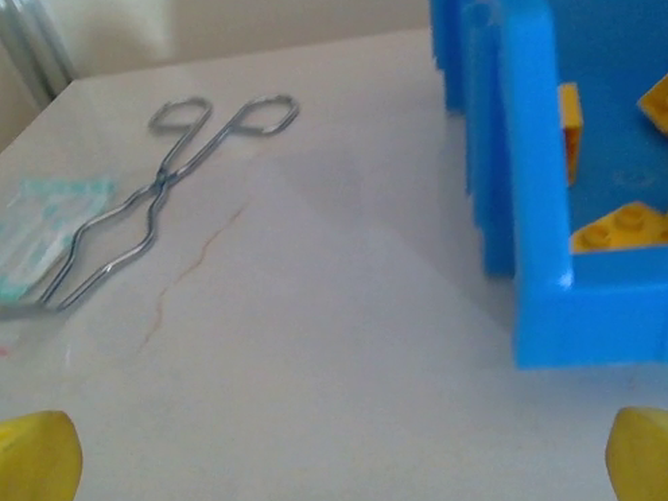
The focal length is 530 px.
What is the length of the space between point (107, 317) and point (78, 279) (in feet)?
0.114

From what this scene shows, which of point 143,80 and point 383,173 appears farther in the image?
point 143,80

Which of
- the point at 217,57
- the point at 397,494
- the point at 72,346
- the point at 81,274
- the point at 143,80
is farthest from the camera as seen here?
the point at 217,57

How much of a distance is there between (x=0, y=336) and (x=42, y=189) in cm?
11.7

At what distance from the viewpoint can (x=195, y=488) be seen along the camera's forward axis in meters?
0.168

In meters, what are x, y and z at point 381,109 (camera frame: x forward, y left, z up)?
(0.333, -0.030, 0.089)

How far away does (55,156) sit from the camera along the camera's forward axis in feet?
1.182

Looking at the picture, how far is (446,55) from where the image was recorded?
291 millimetres

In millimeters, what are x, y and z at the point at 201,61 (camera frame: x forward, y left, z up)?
(451, 114, 163)

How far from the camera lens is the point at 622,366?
17.4cm

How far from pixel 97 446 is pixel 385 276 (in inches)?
4.95

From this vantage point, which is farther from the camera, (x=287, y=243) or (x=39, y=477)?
(x=287, y=243)

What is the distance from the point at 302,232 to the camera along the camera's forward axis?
0.256 metres

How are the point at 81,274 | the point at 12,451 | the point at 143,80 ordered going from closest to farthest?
1. the point at 12,451
2. the point at 81,274
3. the point at 143,80

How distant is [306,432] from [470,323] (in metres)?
0.072

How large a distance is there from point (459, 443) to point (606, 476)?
1.62 inches

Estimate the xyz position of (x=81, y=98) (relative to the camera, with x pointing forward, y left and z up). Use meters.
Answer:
(0.434, 0.210, 0.126)

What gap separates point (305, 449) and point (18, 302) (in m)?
0.163

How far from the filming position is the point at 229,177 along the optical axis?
30.4 centimetres

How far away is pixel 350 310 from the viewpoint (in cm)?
21.3

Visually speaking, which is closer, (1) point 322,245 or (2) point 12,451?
(2) point 12,451

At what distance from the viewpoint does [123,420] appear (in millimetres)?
192

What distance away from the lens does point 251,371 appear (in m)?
0.199
